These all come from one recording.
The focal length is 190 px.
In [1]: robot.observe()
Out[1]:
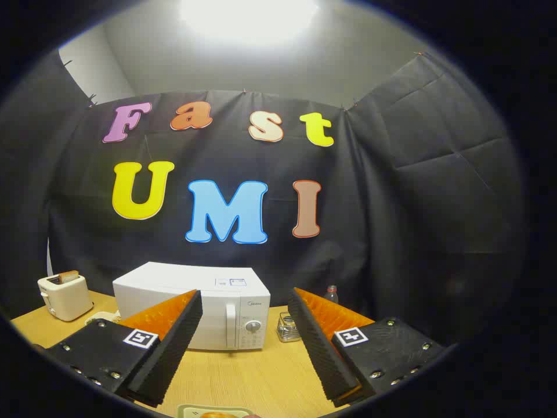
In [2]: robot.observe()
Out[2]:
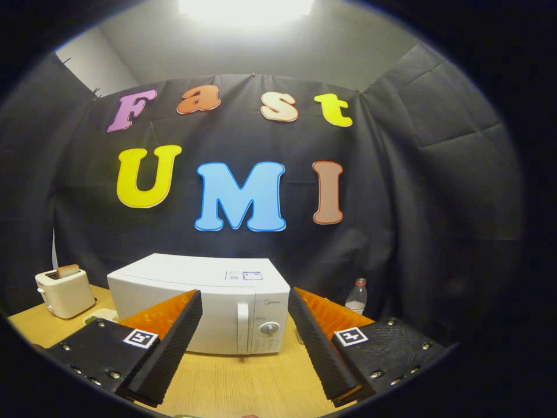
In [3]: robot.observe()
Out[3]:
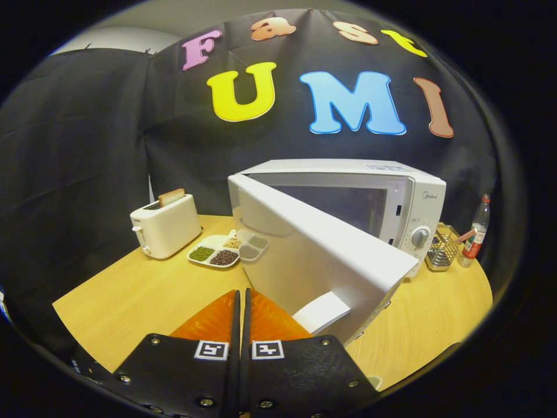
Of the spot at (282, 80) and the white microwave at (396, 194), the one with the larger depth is the spot at (282, 80).
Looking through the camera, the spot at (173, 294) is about 31.7 cm away.
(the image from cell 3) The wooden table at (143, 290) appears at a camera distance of 31.3 cm.
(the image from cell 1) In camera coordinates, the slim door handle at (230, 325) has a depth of 33.5 cm.
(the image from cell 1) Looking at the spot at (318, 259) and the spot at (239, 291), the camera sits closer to the spot at (239, 291).
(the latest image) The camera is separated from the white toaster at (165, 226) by 43.7 cm.
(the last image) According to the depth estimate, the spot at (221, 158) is 71.7 cm from the camera.
